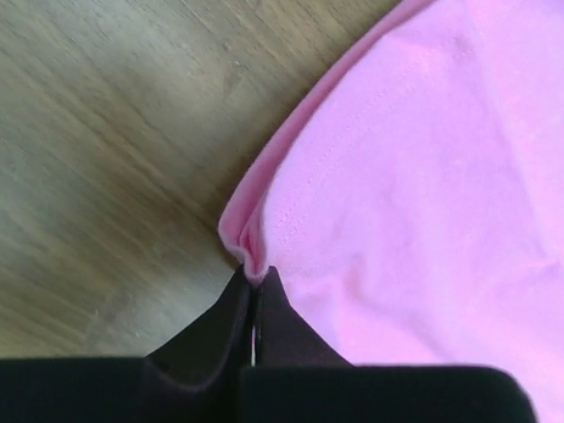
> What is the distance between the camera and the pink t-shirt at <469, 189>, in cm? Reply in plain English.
In this image, the depth of the pink t-shirt at <469, 189> is roughly 19.8 cm.
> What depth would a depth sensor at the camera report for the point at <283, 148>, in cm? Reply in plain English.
The z-distance from the camera to the point at <283, 148> is 16.9 cm.
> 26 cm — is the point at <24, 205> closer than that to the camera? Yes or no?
Yes.
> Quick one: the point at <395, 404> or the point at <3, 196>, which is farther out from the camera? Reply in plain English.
Between the point at <395, 404> and the point at <3, 196>, the one that lies farther from the camera is the point at <3, 196>.
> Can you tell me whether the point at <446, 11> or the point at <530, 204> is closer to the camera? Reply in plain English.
Between the point at <446, 11> and the point at <530, 204>, the lens is nearest to the point at <446, 11>.
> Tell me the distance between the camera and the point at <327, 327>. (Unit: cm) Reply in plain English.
From the viewpoint of this photo, the point at <327, 327> is 18.8 cm away.
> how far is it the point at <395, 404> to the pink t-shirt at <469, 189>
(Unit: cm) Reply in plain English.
The real-world distance between the point at <395, 404> and the pink t-shirt at <469, 189> is approximately 18.1 cm.
